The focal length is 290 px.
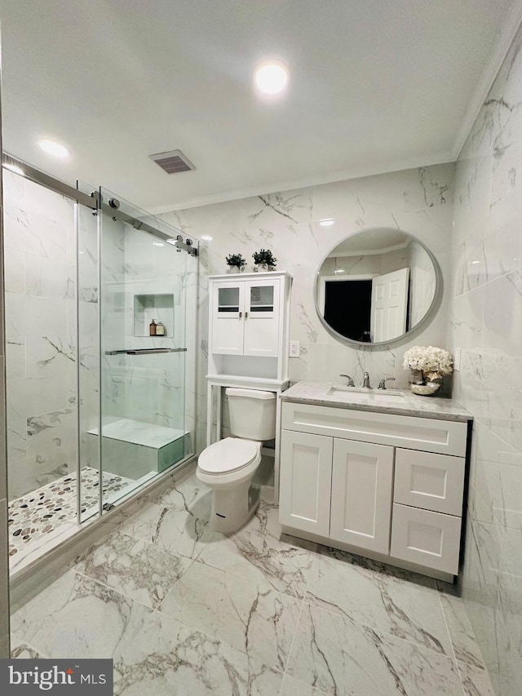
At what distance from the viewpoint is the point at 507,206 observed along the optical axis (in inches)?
43.5

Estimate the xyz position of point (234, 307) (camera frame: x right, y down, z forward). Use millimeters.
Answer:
(-210, -323, 2283)

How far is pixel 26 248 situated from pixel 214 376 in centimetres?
166

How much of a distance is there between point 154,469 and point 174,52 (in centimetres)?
253

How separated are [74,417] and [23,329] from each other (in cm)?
81

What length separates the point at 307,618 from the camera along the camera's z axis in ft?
4.27

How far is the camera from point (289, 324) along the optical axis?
7.55ft

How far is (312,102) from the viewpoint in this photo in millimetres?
1490

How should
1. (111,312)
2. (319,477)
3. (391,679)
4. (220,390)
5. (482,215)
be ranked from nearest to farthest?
(391,679) → (482,215) → (319,477) → (111,312) → (220,390)

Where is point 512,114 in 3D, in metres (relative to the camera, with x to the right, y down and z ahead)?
(0.95, -0.88, 1.09)

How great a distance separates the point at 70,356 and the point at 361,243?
249 cm

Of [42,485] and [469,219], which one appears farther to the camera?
[42,485]

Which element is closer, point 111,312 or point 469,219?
point 469,219

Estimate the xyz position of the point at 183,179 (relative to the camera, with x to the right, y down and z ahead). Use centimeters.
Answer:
(-60, -131, 224)

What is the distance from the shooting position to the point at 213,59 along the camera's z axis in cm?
128

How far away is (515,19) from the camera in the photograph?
3.47ft

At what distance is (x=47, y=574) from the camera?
1462 mm

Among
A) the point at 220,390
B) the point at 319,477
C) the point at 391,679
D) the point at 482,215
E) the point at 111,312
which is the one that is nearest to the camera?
the point at 391,679

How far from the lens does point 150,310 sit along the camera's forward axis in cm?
246

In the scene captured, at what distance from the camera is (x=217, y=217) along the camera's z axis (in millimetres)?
2547

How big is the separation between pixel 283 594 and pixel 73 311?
2498mm

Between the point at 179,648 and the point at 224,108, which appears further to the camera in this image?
the point at 224,108

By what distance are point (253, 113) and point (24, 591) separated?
8.74 feet
